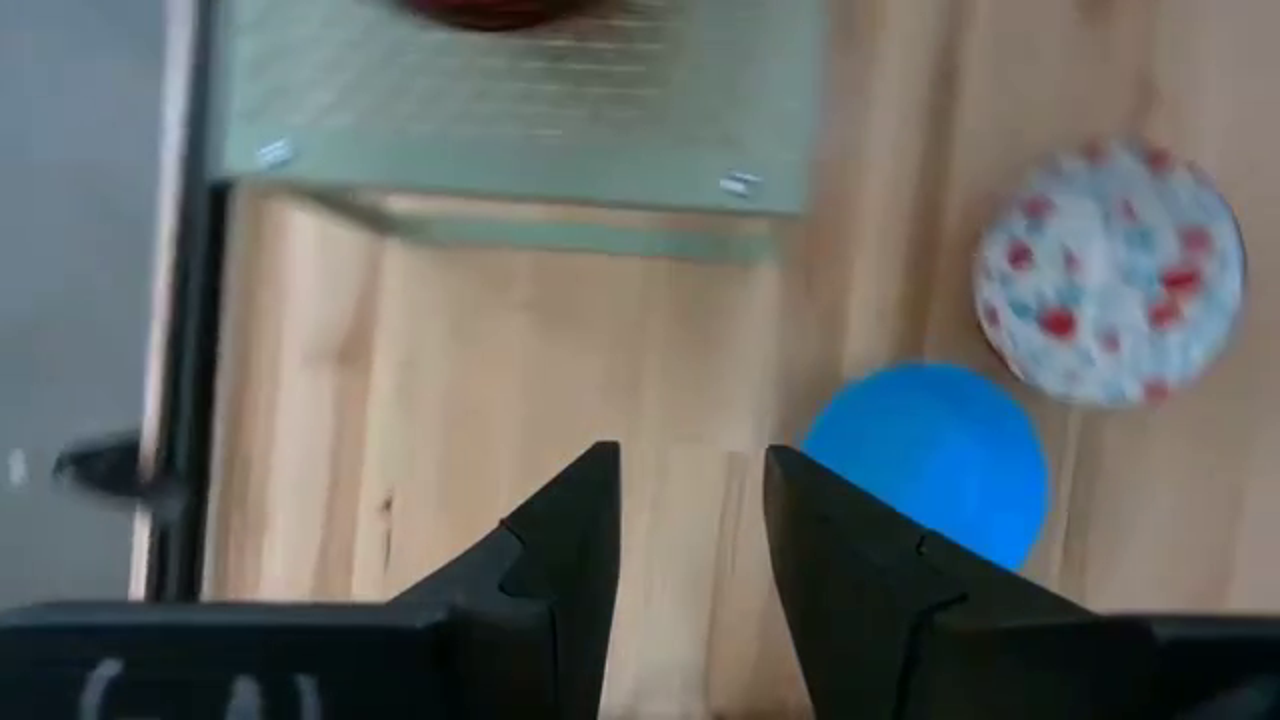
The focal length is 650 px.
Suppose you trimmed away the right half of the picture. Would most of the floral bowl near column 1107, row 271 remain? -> No
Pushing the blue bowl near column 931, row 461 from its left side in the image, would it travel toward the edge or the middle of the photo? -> The edge
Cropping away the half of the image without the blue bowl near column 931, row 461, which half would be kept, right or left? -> Right
